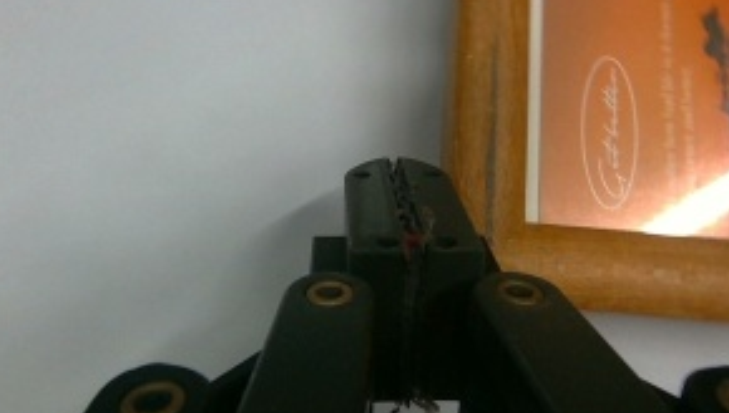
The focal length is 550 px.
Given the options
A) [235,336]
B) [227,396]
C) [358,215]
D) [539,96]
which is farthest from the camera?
[539,96]

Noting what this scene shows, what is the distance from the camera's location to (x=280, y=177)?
13.4cm

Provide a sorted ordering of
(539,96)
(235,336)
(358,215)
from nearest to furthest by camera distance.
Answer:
1. (358,215)
2. (235,336)
3. (539,96)

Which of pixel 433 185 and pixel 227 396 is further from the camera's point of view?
pixel 433 185

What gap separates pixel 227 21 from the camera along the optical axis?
0.496 feet

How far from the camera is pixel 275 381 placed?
58mm

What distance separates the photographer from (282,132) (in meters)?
0.14

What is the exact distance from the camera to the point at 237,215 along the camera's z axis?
12.9cm

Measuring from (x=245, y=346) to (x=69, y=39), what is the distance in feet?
0.33

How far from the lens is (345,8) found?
154 millimetres

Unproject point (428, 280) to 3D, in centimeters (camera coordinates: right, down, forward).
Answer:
(0.9, 1.1, 7.9)

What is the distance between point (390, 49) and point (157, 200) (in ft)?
0.24

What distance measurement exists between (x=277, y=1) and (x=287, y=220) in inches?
2.65

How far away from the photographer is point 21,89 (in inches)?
5.61

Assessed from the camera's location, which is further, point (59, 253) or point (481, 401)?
point (59, 253)

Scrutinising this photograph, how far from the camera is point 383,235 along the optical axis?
82 millimetres

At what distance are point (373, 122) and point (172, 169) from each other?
0.172 feet

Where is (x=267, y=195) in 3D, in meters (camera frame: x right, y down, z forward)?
(-0.024, -0.003, 0.132)

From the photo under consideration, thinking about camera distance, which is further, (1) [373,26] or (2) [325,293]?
(1) [373,26]

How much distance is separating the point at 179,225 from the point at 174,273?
0.46 inches

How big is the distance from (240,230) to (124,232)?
0.03 meters

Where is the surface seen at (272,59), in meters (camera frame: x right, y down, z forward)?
(-0.025, -0.040, 0.147)

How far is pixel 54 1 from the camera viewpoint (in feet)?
0.50
